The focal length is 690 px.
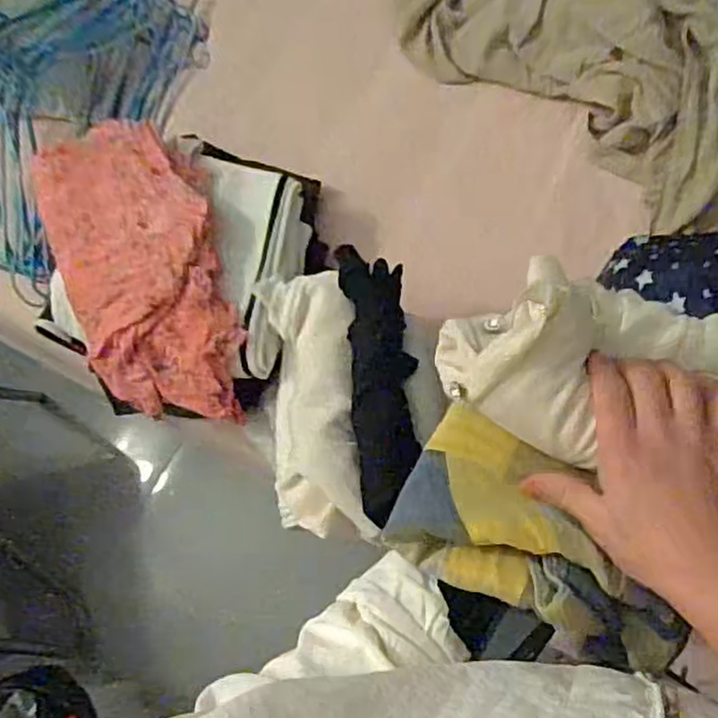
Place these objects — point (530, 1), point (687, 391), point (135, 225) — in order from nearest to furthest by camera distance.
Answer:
point (687, 391), point (135, 225), point (530, 1)

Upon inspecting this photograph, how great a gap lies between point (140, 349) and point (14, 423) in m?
0.631

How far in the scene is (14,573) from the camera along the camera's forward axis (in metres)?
1.210

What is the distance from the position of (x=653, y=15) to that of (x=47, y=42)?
27.63 inches

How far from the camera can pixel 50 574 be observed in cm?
125.2

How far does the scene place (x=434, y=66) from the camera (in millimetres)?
987

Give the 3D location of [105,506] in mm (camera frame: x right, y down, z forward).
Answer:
(-505, 319, 1461)

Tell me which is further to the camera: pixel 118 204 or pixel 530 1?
pixel 530 1

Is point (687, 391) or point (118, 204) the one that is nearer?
point (687, 391)

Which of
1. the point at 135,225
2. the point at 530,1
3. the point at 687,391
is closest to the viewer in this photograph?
the point at 687,391

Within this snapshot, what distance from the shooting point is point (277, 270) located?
0.850 metres

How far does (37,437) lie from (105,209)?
654 millimetres

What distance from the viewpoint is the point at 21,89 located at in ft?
3.076

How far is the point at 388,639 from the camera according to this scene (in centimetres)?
37.9

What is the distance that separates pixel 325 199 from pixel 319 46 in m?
0.214

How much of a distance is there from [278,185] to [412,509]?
557mm

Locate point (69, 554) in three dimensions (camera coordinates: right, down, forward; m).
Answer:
(-0.499, 0.358, 1.249)

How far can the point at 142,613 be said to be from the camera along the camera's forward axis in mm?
1489

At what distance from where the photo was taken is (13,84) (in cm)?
93.0

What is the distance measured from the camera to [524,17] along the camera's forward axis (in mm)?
934

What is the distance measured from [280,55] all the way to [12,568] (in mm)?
905

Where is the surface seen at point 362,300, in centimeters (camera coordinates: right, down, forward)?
(1.0, -5.2, 78.2)
